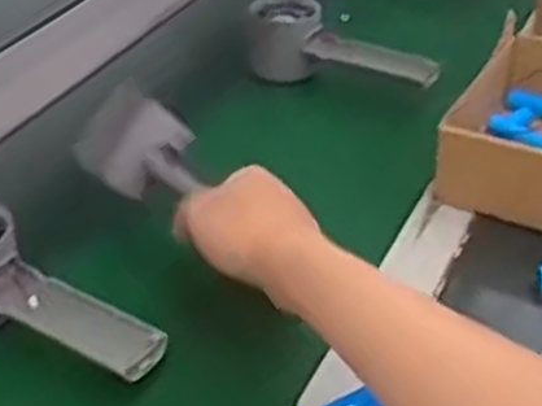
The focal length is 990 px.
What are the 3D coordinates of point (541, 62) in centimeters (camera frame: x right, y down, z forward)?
(19.4, -10.1, 70.4)

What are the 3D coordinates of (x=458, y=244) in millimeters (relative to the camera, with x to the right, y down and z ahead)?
(114, 25, 601)

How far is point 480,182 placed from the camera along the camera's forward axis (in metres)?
0.616

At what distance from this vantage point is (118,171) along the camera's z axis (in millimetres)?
589

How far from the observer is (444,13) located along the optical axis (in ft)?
2.925

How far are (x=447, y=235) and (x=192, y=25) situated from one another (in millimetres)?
427

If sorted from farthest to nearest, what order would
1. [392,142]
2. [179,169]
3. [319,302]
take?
[392,142]
[179,169]
[319,302]

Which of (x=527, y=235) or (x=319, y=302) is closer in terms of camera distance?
(x=319, y=302)

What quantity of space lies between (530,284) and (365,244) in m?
0.235

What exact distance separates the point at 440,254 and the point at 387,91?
18.5 centimetres

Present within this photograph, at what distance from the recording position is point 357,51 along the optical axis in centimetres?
75.8

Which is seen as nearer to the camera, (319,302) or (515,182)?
(319,302)

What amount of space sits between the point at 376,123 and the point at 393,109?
0.019m

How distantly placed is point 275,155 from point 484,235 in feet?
0.778

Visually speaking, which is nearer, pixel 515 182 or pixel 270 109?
pixel 515 182

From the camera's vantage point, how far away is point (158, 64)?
0.940 metres

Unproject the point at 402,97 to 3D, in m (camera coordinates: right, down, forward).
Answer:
(0.098, -0.078, 0.736)

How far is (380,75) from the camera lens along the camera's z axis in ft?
2.426

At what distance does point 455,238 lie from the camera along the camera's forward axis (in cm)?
60.6

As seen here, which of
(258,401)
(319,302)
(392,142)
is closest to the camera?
(319,302)

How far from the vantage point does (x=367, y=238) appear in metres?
0.791

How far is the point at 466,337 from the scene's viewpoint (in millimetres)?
369

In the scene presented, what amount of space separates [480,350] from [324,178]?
1.445 feet
